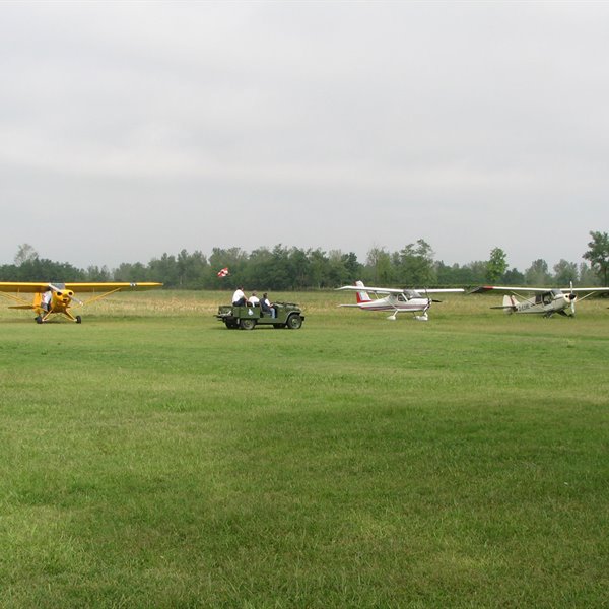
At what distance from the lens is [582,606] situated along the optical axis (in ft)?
11.5

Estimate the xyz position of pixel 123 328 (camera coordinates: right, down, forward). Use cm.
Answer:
(-728, 96, 3042)

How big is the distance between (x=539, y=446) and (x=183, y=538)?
3.85 metres

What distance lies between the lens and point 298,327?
3155cm

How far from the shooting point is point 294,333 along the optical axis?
90.3ft

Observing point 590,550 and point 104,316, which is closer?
point 590,550

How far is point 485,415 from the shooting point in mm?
8734

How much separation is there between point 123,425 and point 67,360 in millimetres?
8118

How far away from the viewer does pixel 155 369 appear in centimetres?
1409

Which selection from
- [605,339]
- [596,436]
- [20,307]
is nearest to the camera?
[596,436]

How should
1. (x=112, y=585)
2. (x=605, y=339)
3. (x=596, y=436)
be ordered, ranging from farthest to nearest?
(x=605, y=339)
(x=596, y=436)
(x=112, y=585)

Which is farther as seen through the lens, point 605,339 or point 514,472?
point 605,339

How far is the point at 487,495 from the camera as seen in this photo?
17.4ft

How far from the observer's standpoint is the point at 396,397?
34.2 feet

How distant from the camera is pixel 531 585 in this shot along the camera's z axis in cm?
374

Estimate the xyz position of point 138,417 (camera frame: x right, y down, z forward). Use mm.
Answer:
(-1918, 1308, 8750)

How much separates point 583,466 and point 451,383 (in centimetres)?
585

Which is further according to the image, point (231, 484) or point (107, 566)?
point (231, 484)

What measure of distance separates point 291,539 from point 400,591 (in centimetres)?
88

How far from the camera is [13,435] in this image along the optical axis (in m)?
7.50

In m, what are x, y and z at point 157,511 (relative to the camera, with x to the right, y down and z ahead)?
(-0.96, 1.35, 4.96)

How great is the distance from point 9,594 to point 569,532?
3.12m

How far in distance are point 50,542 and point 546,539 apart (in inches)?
113
